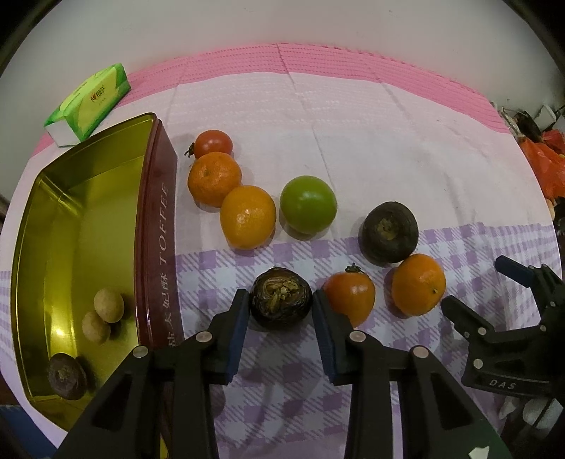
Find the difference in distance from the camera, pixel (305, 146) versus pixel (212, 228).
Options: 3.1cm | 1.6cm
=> 3.1cm
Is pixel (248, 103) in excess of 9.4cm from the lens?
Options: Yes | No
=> Yes
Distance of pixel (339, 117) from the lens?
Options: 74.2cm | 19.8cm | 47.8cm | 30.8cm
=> 19.8cm
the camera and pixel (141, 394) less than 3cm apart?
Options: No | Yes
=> No
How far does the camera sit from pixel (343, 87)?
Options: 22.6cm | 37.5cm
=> 22.6cm
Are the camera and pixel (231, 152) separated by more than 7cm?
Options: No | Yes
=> Yes
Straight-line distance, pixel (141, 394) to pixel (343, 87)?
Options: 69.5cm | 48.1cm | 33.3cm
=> 33.3cm
